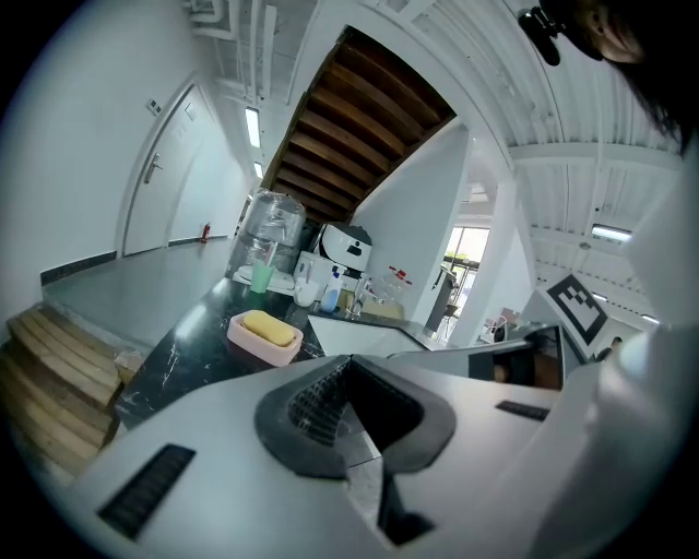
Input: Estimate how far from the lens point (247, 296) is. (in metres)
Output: Depth: 0.43 metres.
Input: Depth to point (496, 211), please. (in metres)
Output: It's roughly 1.49 metres from the lens.
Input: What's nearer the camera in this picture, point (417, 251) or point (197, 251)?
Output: Point (417, 251) is the nearer one.
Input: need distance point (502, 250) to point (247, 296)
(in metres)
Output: It comes to 2.18 metres.
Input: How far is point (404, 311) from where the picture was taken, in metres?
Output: Around 1.27 metres.
